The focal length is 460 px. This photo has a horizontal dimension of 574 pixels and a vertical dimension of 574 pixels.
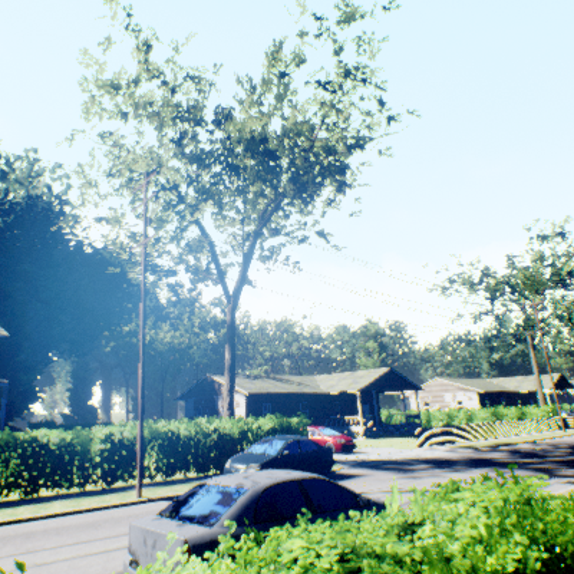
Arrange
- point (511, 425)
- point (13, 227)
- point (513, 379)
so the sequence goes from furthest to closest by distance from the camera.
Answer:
point (513, 379), point (13, 227), point (511, 425)

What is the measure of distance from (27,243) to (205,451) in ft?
147

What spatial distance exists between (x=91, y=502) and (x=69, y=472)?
2826mm

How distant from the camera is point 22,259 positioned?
156 ft

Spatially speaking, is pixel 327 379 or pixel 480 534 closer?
pixel 480 534

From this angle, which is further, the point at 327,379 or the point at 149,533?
the point at 327,379

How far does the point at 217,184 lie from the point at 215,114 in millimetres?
3438

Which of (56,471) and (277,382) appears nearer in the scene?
(56,471)

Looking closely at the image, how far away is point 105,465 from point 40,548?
939 centimetres

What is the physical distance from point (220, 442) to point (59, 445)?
24.1 feet

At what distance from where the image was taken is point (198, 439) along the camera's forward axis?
66.7 feet

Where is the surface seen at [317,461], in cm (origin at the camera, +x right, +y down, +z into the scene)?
(110, 693, 1885)

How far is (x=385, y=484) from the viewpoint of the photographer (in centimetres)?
1705

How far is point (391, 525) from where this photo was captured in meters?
3.05

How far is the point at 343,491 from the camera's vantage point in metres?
7.60

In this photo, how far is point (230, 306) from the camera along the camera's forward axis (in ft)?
83.5

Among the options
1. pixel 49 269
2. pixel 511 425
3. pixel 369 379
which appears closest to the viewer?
pixel 511 425

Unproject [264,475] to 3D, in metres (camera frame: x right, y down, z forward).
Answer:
(-0.38, 2.86, 7.09)

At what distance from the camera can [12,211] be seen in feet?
166

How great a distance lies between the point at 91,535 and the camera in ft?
33.9

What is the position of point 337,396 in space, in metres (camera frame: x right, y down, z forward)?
(5.16, 11.79, 51.10)

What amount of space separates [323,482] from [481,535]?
4762mm

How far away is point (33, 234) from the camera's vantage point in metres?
56.0
